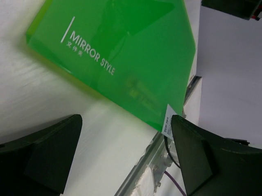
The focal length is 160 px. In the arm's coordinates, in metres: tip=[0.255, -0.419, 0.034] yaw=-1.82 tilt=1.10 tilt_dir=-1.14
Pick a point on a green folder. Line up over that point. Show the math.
Green folder: pixel (123, 53)
Where the gripper would land: (97, 110)
Gap right in the picture ≈ 0.029 m
Gap up in the picture ≈ 0.058 m
Picture right, in the arm's axes = (cos(yaw), sin(yaw)) = (cos(-1.82), sin(-1.82)) = (-0.247, -0.969)
Picture up, in the arm's axes = (-sin(yaw), cos(yaw)) = (0.969, -0.247)
Move = gap right × picture right + gap up × picture up = 0.029 × (-0.247, -0.969) + 0.058 × (0.969, -0.247) = (0.049, -0.042) m
Goal = tip + move = (0.255, -0.419) + (0.049, -0.042) = (0.304, -0.461) m
Distance to move = √(0.049² + (-0.042)²) = 0.065 m
Lined up to begin with (within 0.02 m)? 0.065 ≥ 0.02, so no
